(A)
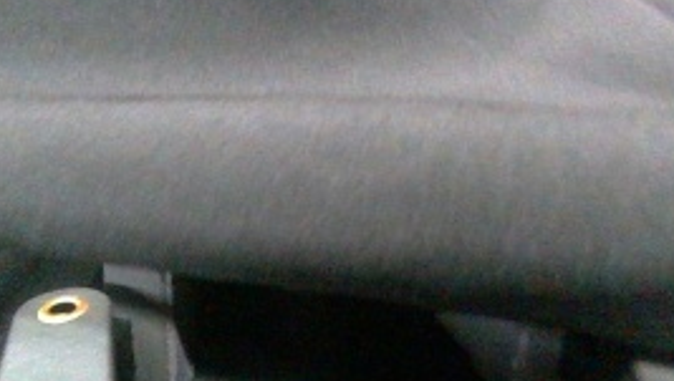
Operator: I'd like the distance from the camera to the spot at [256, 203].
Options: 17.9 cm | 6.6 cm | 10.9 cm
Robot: 6.6 cm
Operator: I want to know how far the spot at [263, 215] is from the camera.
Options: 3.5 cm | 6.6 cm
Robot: 6.6 cm
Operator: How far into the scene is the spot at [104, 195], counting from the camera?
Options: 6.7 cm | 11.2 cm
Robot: 6.7 cm
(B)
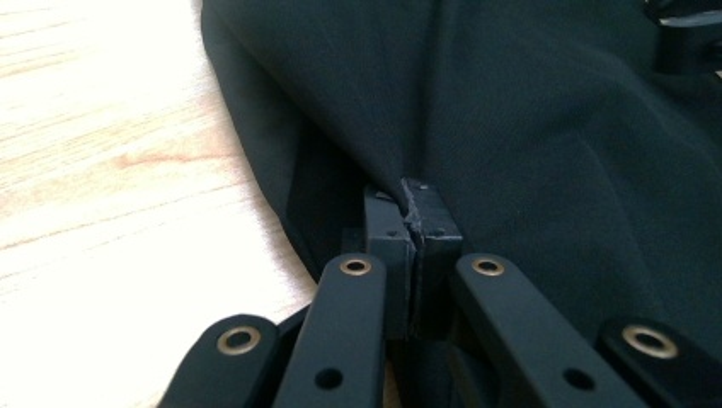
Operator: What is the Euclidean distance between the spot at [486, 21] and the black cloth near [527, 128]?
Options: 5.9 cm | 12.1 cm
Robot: 5.9 cm
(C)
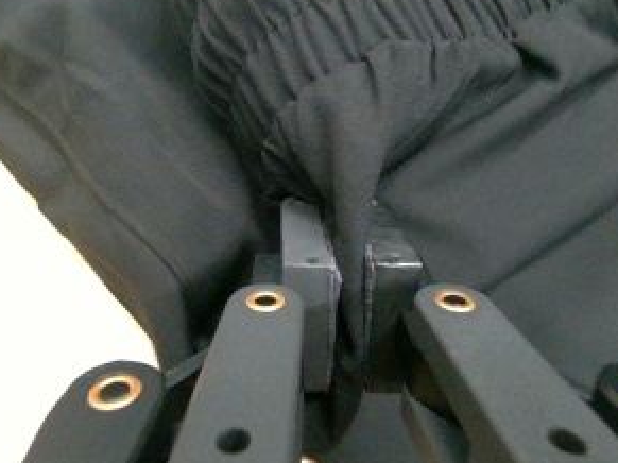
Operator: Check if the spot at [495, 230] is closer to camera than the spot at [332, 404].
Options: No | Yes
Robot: No
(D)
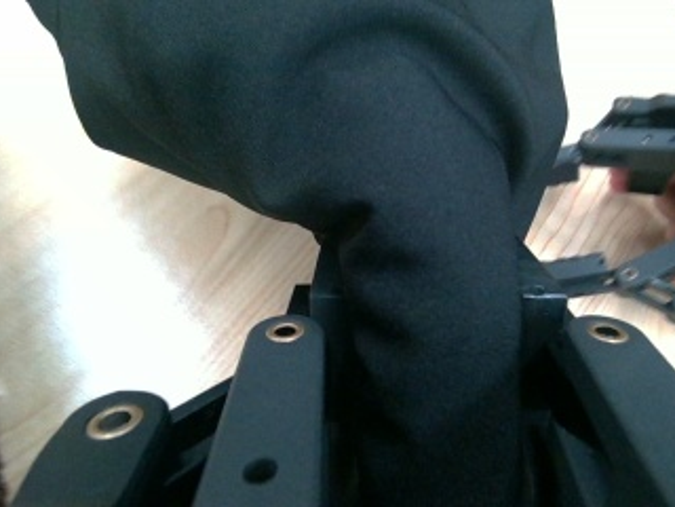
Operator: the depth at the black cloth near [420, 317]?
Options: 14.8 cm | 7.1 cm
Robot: 7.1 cm
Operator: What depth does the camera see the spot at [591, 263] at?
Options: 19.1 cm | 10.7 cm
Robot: 19.1 cm
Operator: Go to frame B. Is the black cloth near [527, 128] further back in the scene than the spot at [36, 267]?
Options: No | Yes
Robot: Yes
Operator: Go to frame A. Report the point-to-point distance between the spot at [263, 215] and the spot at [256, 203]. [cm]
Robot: 0.2 cm
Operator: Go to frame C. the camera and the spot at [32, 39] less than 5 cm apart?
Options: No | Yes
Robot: No
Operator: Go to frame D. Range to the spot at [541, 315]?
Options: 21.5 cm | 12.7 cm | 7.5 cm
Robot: 7.5 cm
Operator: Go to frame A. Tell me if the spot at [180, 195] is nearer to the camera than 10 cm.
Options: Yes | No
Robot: Yes
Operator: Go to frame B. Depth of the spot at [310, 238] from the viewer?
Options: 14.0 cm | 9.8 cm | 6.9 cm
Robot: 9.8 cm
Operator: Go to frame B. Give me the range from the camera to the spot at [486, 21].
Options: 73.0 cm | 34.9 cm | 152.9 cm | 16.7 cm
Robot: 16.7 cm
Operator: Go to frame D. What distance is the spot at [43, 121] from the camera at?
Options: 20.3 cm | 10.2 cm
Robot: 20.3 cm
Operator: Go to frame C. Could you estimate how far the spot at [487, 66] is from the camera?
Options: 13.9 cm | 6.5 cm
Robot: 13.9 cm
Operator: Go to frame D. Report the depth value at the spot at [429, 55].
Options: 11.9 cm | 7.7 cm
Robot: 7.7 cm
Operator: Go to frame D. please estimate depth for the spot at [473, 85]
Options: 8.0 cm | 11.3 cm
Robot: 8.0 cm
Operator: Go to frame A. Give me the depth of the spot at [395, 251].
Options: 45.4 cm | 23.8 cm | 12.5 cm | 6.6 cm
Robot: 6.6 cm
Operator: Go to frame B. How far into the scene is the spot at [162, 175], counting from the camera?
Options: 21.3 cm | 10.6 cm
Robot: 10.6 cm
